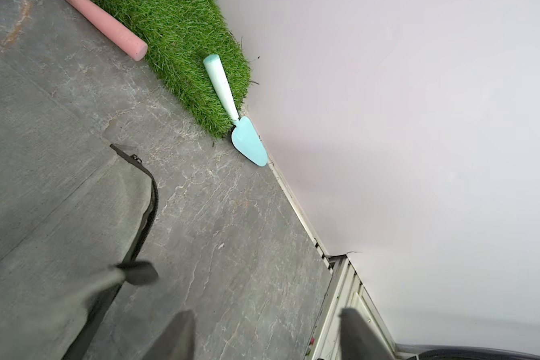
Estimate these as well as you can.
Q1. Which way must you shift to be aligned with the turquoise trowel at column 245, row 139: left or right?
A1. From what I can see, left.

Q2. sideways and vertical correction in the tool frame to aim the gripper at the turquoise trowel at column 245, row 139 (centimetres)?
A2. The gripper should go 2.7 cm left and 8.2 cm down.

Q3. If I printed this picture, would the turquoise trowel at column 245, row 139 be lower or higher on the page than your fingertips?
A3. The turquoise trowel at column 245, row 139 is higher in the picture.

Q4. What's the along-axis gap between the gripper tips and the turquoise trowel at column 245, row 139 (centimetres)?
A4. Roughly 39.5 cm ahead of the tips.

